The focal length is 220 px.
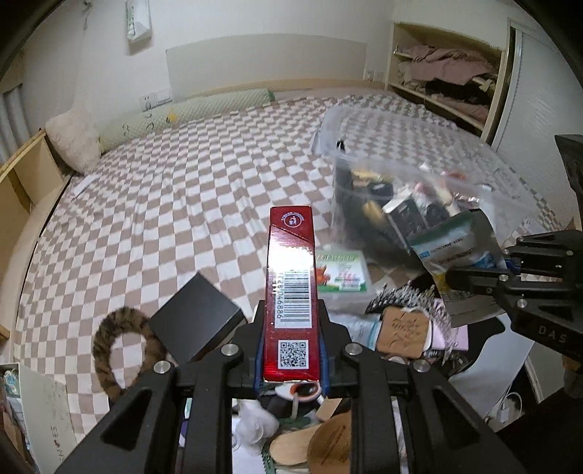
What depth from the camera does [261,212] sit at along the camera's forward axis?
460mm

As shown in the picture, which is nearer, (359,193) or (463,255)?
(463,255)

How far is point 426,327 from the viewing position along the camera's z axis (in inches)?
10.43

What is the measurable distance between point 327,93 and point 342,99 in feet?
0.368

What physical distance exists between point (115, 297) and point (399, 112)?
1361 mm

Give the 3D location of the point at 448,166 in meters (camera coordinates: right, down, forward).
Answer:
(0.360, -0.189, 0.386)

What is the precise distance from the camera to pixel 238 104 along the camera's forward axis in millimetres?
880

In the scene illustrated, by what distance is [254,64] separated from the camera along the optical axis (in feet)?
2.816

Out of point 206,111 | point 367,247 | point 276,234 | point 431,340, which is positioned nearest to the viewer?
point 276,234

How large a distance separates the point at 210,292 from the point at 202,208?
25.3cm

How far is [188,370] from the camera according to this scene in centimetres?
7.0

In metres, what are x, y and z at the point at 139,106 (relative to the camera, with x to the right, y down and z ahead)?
(-0.749, -0.718, 0.762)

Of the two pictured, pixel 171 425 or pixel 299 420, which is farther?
pixel 299 420

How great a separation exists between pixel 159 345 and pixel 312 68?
1422mm

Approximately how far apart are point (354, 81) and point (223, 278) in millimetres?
1465

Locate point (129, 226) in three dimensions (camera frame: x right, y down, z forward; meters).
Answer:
(-0.385, -0.055, 0.441)

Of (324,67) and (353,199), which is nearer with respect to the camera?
(353,199)

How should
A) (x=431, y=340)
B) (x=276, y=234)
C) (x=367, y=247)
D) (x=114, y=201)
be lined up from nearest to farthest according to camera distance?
(x=276, y=234) < (x=431, y=340) < (x=367, y=247) < (x=114, y=201)

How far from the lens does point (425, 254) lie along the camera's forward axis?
14.6 centimetres

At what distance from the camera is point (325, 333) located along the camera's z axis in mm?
88

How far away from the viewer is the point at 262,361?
0.259ft

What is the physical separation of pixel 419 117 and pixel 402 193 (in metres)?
0.993

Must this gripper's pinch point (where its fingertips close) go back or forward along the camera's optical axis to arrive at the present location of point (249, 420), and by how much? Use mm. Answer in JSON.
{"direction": "forward", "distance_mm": 52}

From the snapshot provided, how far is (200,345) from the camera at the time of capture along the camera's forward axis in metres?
0.246

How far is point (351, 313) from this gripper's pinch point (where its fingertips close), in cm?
16.2

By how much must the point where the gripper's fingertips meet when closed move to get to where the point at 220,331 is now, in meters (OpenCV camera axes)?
(-0.087, 0.070, 0.134)

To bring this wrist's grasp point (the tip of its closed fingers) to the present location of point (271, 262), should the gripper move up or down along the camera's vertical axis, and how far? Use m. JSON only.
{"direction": "up", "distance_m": 0.029}
